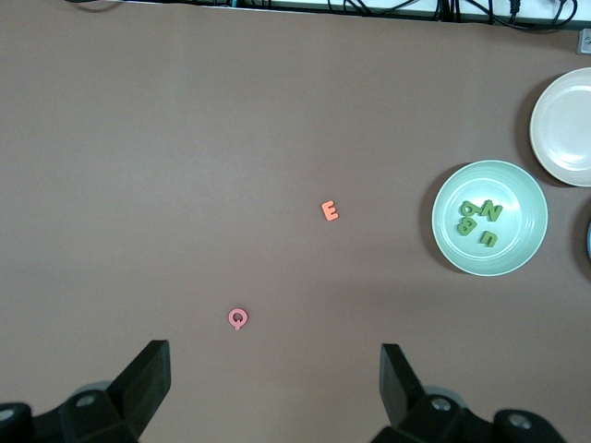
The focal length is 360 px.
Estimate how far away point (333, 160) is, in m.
0.629
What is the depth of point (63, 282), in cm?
64.4
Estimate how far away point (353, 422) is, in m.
0.652
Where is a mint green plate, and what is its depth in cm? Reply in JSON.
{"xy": [501, 182], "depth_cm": 62.3}
